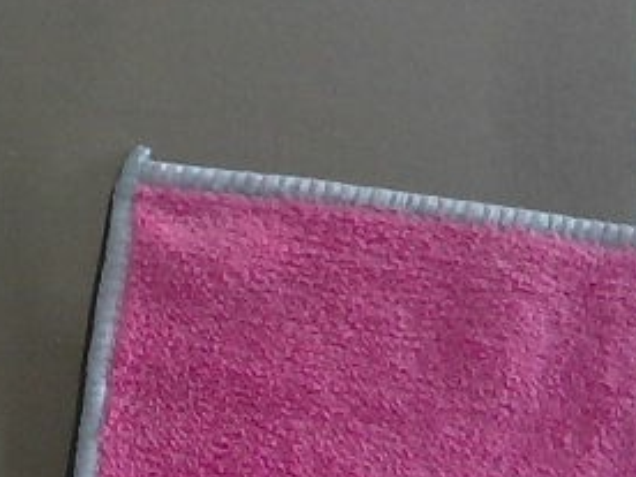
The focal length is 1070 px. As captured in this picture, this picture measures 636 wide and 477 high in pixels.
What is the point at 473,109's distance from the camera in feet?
0.95

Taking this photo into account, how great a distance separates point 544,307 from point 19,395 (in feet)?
0.45

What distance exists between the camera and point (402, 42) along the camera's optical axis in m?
0.29

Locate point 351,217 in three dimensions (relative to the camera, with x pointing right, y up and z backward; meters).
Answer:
(0.008, 0.005, -0.278)

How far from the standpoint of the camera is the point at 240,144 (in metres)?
0.28

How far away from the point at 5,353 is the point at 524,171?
0.470 feet

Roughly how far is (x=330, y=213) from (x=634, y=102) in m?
0.09

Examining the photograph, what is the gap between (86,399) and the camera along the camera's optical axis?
0.26 meters

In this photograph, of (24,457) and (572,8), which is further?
(572,8)

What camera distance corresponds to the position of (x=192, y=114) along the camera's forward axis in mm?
274

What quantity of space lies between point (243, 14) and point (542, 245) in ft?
0.33

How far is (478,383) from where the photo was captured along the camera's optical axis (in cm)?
28.5

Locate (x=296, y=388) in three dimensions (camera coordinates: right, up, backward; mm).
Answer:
(-6, -38, -275)

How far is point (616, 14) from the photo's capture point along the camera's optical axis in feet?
0.99

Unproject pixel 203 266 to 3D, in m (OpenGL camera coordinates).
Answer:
(-0.029, -0.007, -0.270)

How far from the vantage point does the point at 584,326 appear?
29.2 cm

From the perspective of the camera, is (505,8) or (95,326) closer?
(95,326)

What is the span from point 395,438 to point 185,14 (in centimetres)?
12.2

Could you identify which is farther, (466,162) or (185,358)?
(466,162)

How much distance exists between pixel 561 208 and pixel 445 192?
0.105 feet

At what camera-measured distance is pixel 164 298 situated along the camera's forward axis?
0.27 meters
